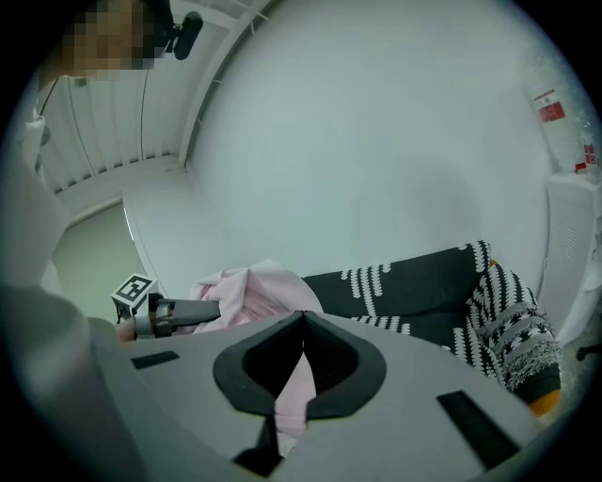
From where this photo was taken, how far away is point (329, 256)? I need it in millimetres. about 916 mm
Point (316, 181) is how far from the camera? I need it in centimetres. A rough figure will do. about 78 cm
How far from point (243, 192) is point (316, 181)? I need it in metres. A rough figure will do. about 0.75 m
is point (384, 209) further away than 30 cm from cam yes
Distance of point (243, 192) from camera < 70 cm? no
